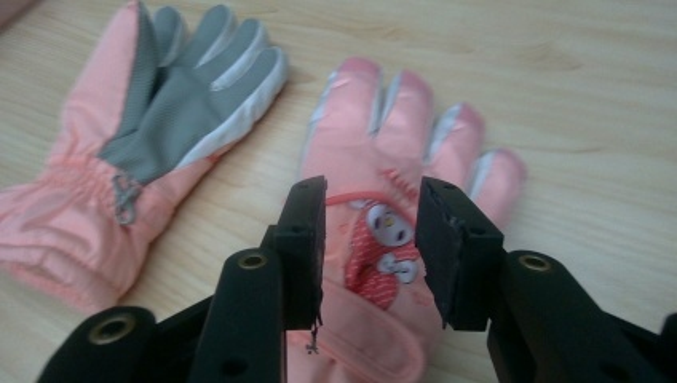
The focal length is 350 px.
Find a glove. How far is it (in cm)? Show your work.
Pixel: (170, 98)
Endpoints: (65, 103), (193, 185)
Apparent size = √((193 - 65)² + (185 - 103)²) = 152 px
Physical size ≈ 8.7 cm
Depth = focal length × physical size / apparent size = 350 × 8.7 / 152 = 20.0 cm
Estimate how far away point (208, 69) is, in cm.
22.8
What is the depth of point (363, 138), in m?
0.176
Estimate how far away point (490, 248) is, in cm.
7.2
